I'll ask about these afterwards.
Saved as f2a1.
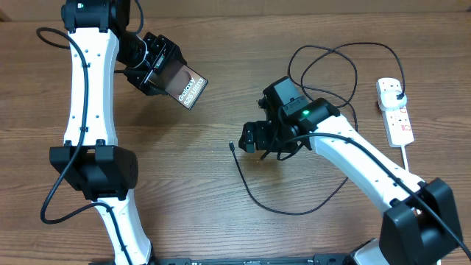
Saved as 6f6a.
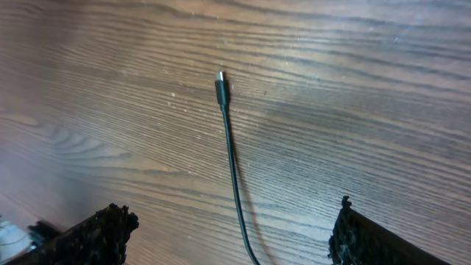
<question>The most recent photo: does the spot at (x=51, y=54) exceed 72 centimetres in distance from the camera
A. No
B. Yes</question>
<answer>A.</answer>
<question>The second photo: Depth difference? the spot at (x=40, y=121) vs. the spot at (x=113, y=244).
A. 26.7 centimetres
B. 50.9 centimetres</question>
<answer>A.</answer>
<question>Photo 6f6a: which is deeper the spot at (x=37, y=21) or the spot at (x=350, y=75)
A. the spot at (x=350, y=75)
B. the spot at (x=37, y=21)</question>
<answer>B.</answer>
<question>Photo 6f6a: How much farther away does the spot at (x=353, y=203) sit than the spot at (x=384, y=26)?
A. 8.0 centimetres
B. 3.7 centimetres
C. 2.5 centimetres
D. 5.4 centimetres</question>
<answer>B.</answer>
